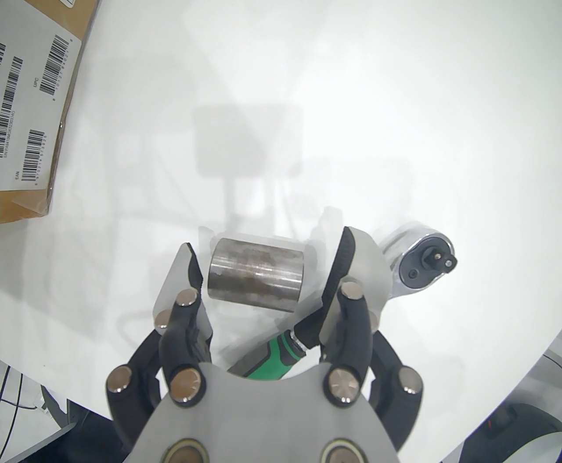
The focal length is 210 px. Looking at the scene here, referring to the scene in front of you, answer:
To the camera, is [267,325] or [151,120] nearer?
[151,120]

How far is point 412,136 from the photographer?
124mm

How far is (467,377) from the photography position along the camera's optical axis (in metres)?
0.165

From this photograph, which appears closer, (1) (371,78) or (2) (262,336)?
(1) (371,78)

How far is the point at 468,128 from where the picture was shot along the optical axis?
0.120 m

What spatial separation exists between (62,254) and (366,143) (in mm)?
230

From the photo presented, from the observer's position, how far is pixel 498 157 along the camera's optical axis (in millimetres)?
123

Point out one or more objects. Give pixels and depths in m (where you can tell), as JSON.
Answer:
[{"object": "short grey metal cylinder", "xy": [257, 274], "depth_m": 0.117}, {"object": "barcode label", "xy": [27, 110]}]

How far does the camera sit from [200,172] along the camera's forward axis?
135 millimetres

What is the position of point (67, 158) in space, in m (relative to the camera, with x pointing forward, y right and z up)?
(0.136, -0.141, 0.051)

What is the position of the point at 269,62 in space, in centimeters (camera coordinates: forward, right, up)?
(11.7, -0.3, 9.8)

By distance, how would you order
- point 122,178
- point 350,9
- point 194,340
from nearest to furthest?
1. point 194,340
2. point 350,9
3. point 122,178

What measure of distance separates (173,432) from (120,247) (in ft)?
0.457

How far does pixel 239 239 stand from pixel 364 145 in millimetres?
100

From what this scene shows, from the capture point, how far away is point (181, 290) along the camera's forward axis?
9.2cm

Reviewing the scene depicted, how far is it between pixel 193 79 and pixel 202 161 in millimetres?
49

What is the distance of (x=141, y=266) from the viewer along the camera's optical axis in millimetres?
153

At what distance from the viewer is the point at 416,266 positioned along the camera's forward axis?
12.2cm
